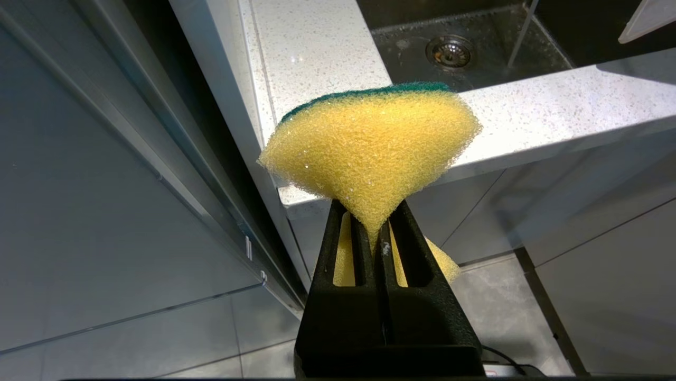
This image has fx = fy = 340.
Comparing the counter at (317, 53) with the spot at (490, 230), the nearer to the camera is the counter at (317, 53).
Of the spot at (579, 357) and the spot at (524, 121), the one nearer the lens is the spot at (524, 121).
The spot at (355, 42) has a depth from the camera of 17.8 in.
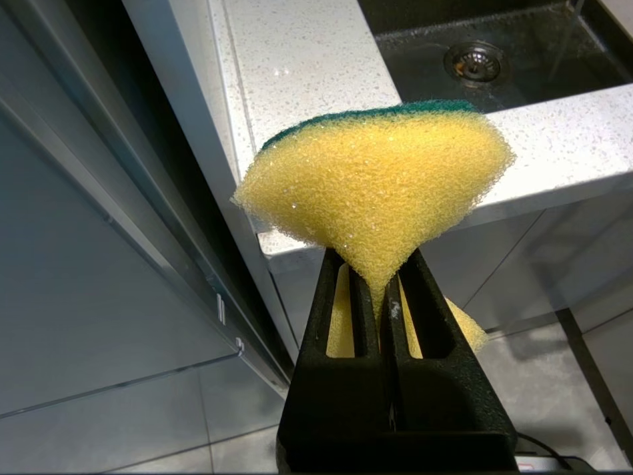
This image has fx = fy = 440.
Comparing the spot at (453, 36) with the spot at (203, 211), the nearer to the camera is the spot at (203, 211).
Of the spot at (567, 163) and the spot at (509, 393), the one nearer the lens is the spot at (567, 163).
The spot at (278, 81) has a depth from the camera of 17.3 in.
